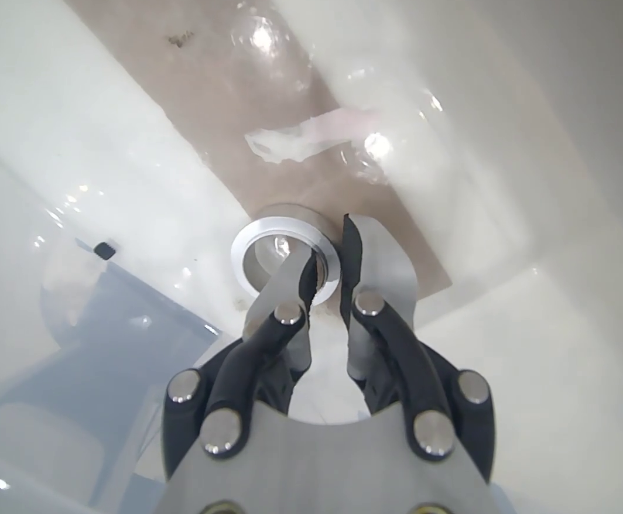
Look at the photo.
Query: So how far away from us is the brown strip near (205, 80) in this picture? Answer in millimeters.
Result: About 100mm from the camera.
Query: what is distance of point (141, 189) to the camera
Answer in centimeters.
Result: Its depth is about 13.0cm.
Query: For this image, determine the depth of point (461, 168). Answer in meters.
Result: Somewhere near 0.103m.
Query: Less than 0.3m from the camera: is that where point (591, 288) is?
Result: yes
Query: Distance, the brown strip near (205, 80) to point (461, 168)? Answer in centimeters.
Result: The distance is about 10.2cm.
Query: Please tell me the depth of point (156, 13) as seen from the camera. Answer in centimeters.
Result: I'd say 9.1cm.
